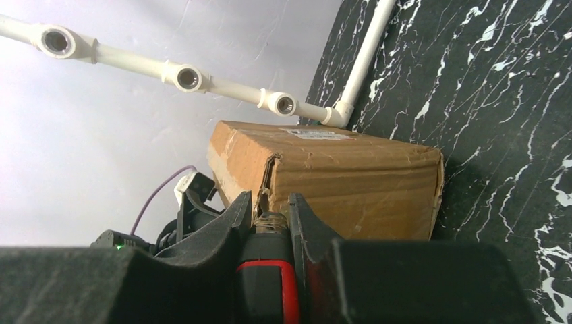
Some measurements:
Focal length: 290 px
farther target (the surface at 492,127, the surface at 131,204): the surface at 131,204
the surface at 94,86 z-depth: 64.7 cm
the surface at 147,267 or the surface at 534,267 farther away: the surface at 534,267
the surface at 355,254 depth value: 3.7 cm
